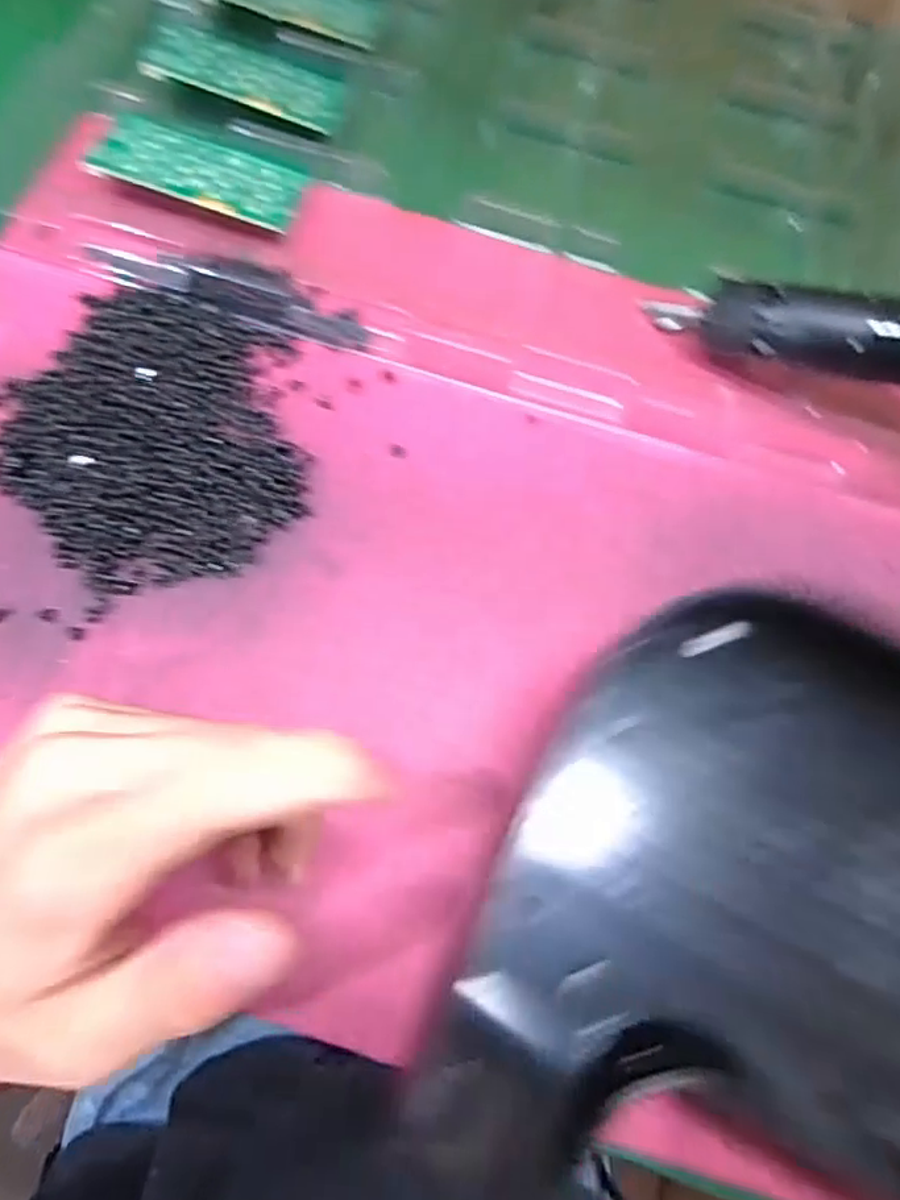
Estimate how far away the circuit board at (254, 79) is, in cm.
37.0
